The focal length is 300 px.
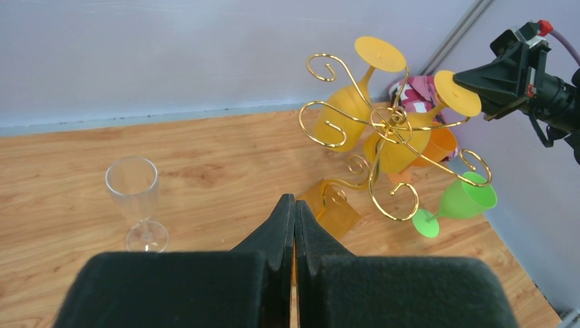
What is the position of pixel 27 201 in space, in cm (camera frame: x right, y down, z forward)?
(-43.2, 5.6, 47.0)

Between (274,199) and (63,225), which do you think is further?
(274,199)

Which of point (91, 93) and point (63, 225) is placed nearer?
point (63, 225)

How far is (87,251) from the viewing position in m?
0.459

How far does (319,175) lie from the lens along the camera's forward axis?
687 millimetres

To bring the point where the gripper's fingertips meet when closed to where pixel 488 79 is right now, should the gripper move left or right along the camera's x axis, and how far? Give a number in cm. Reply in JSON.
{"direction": "right", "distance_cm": 26.2}

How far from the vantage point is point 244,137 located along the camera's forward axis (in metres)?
0.682

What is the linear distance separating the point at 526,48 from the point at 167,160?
2.055ft

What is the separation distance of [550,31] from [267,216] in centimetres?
55.4

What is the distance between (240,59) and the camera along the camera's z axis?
62.4 centimetres

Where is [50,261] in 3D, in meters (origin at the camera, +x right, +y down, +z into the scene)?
(-0.366, 0.142, 0.437)

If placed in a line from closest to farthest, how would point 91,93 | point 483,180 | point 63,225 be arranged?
point 63,225
point 91,93
point 483,180

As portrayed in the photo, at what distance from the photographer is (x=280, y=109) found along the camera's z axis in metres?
0.776

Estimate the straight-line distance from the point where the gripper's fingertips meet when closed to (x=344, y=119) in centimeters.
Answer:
32.9

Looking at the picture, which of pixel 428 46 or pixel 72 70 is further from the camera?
pixel 428 46

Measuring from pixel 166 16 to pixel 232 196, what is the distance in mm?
340

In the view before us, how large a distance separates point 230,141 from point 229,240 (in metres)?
0.230

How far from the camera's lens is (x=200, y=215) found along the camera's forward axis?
1.797 ft

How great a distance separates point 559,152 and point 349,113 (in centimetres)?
57.9

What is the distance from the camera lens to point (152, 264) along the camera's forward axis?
0.034 meters

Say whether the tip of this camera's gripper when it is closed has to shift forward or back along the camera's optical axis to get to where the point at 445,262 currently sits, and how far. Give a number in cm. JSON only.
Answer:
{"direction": "back", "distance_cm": 11.5}

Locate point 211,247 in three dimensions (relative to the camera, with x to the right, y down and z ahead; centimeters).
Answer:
(-14.9, 14.2, 52.2)

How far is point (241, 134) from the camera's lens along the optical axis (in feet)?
2.244

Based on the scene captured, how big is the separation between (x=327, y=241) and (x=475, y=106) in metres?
0.380

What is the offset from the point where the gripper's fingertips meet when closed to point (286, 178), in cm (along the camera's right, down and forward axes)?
(-1.9, 0.7, 50.6)

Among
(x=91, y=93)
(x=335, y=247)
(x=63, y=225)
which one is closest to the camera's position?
(x=335, y=247)

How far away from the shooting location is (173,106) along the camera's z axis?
659 millimetres
